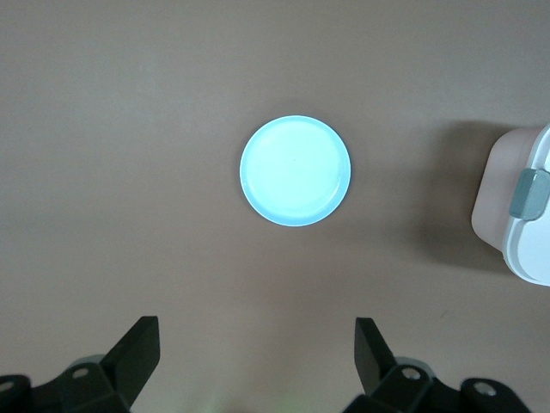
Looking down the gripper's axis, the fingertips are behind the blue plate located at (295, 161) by 0.414 meters.
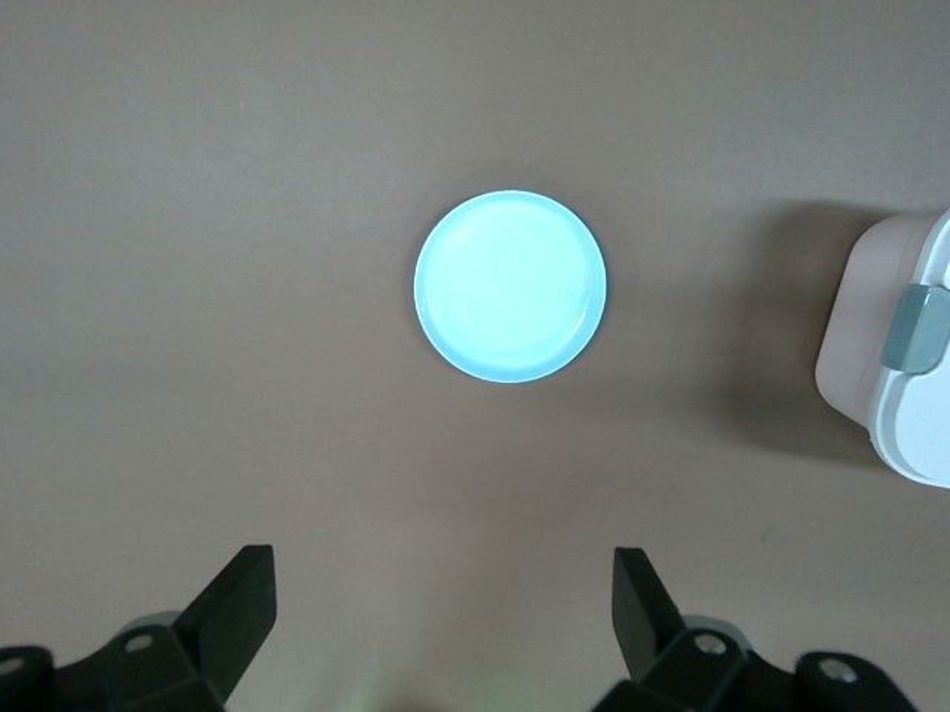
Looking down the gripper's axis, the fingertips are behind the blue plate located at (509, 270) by 0.411 meters.
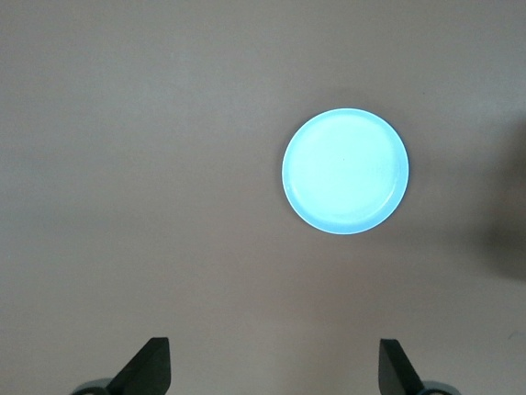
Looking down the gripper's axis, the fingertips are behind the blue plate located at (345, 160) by 0.380 meters.
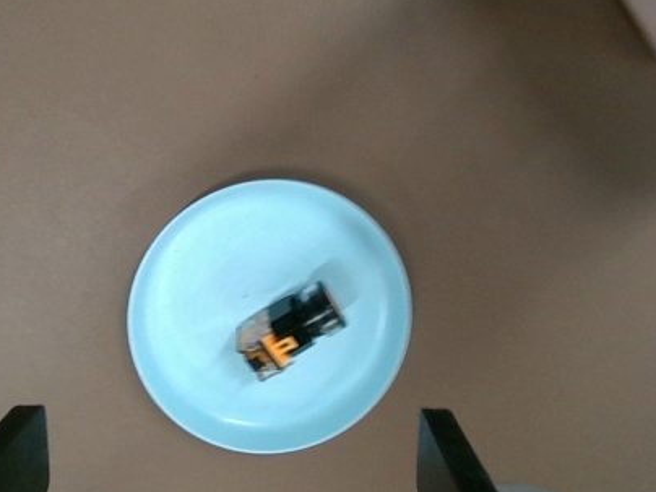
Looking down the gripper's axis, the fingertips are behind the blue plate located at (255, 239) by 0.253 meters.
